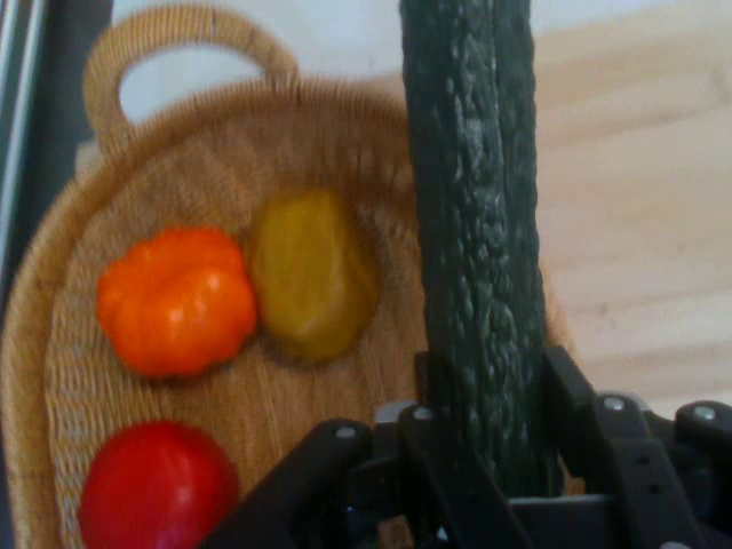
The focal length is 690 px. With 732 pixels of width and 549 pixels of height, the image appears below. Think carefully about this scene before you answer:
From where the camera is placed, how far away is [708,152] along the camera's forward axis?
353 mm

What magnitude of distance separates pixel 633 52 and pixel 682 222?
95mm

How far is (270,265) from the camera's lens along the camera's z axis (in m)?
0.330

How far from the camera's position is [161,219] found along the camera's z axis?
36.4cm

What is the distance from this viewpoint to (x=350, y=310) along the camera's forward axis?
1.068 ft

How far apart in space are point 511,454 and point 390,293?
0.194 m

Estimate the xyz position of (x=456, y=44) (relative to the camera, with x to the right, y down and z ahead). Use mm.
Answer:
(21, -52, 158)

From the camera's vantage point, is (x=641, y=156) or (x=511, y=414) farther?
(x=641, y=156)

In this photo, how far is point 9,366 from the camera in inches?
12.94

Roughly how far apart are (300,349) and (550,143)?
172 mm

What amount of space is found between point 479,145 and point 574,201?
0.219 metres

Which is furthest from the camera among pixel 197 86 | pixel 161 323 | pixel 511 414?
pixel 197 86

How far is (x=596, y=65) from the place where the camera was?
37.2 centimetres

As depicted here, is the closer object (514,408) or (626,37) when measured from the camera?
(514,408)

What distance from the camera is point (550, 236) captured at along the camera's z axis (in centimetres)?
35.9

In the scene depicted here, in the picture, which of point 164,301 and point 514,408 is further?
point 164,301

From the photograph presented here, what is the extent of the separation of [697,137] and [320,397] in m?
0.233

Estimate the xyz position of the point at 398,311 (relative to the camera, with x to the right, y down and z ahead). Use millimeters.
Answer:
(16, 19, 345)

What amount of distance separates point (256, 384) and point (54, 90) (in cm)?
23.6

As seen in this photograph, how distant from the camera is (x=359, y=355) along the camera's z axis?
1.136 ft

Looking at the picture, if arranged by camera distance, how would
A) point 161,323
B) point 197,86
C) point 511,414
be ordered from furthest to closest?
point 197,86, point 161,323, point 511,414

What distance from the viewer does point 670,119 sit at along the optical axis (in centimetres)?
36.2

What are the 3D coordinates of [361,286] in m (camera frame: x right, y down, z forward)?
(-0.002, 0.006, 0.330)
